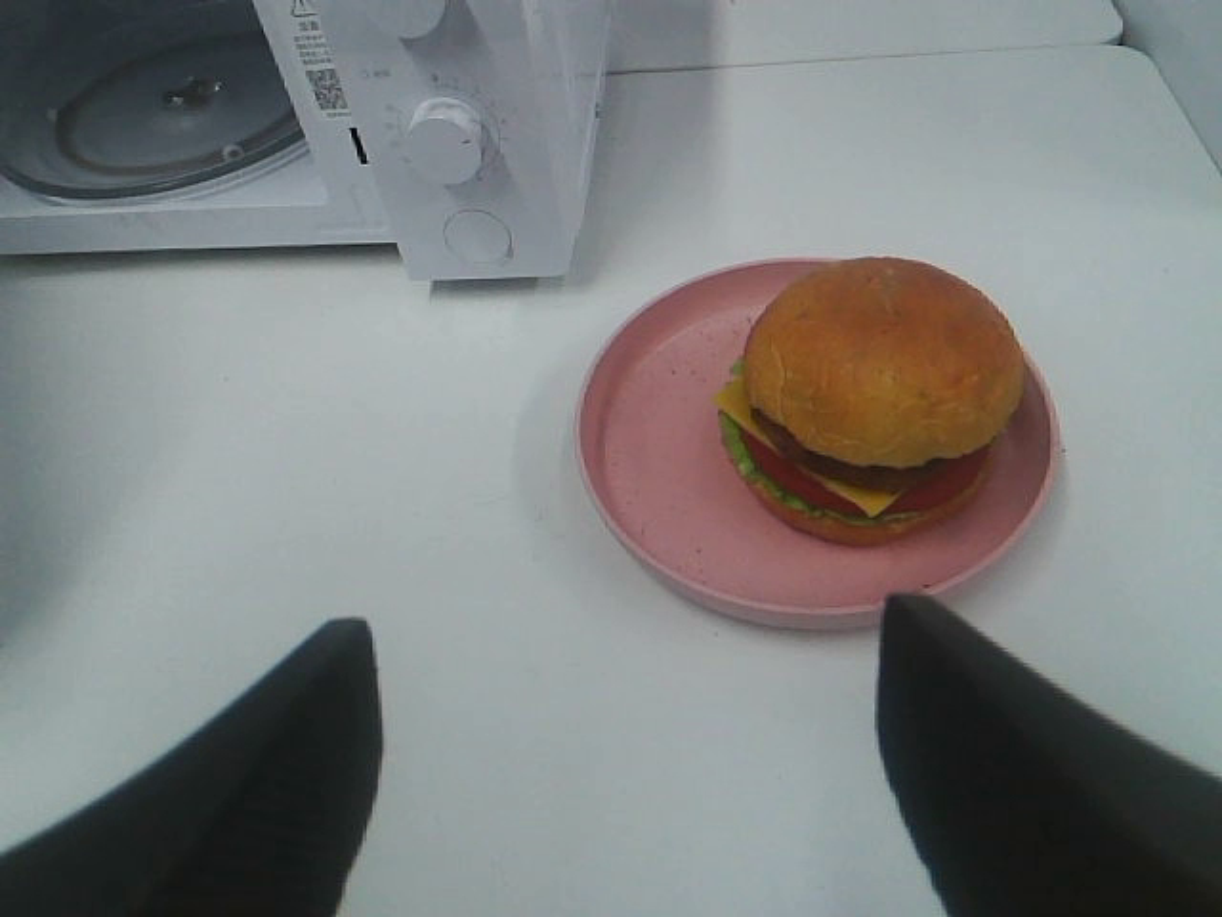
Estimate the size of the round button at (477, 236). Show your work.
Real span ≈ 3.5 cm
Edges: (446, 240), (510, 233)
Span in the image = √((510 − 446)² + (240 − 233)²) = 64 px
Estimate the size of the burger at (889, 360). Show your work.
Real span ≈ 11.8 cm
Edges: (803, 530), (937, 268)
Span in the image = √((937 − 803)² + (530 − 268)²) = 294 px
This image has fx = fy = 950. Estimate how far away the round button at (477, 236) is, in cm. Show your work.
Distance = focal length × real span / span in the image = 950 × 3.5 / 64 = 52.0 cm
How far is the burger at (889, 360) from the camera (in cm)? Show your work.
Distance = focal length × real span / span in the image = 950 × 11.8 / 294 = 38.1 cm
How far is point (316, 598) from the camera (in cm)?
42.3
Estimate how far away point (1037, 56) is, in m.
0.643
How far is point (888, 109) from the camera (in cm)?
61.9
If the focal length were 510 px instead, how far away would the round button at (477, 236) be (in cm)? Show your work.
Distance = focal length × real span / span in the image = 510 × 3.5 / 64 = 27.9 cm
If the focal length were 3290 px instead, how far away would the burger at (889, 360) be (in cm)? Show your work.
Distance = focal length × real span / span in the image = 3290 × 11.8 / 294 = 132.0 cm
